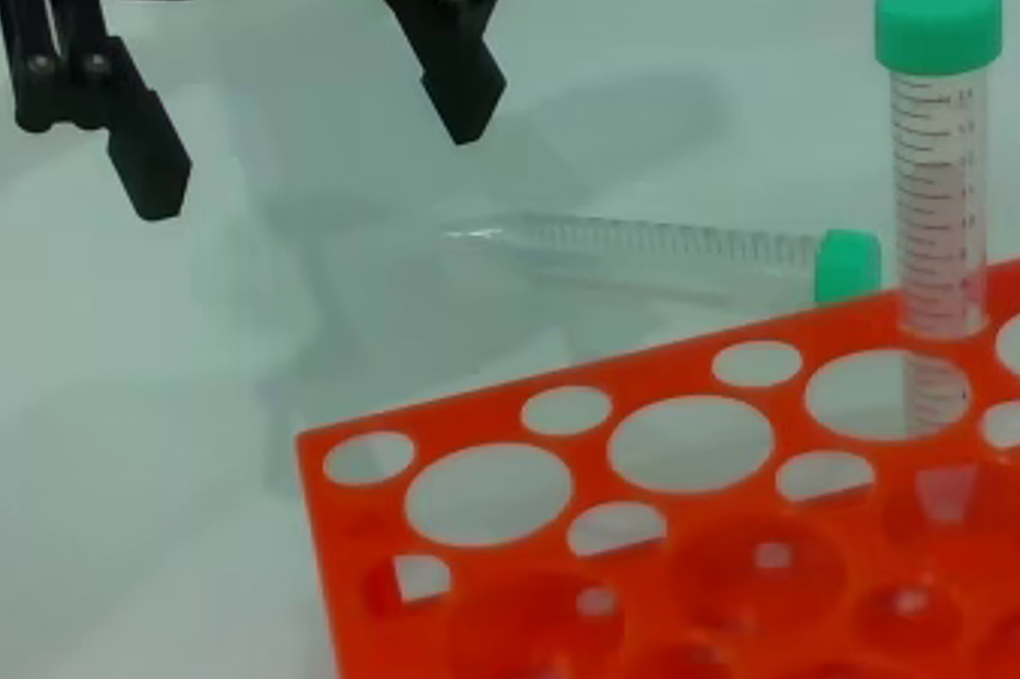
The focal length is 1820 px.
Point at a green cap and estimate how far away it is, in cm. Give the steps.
Position in the image: (943, 16)
Edges: (876, 21), (1000, 21)
Size in pixels = 1000 − 876 = 124 px
Actual size ≈ 2.0 cm
Depth = focal length × actual size / size in pixels = 1820 × 2.0 / 124 = 29.4 cm
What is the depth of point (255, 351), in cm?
47.8
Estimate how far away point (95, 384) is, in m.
0.473
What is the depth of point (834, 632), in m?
0.297
